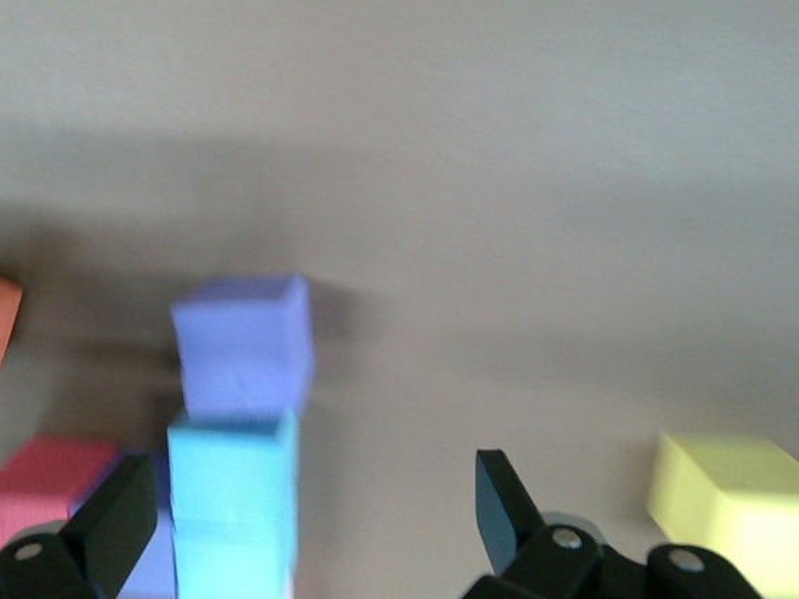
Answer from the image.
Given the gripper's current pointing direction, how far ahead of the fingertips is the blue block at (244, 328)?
110 millimeters
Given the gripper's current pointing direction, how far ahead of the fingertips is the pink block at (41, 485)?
134 millimeters
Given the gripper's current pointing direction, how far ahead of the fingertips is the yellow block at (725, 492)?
113 millimeters
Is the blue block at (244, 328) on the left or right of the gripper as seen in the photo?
Left
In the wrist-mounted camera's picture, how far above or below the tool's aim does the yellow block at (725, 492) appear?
76 millimeters down
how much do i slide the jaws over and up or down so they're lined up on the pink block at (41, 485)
164 millimeters to the left, 82 millimeters down
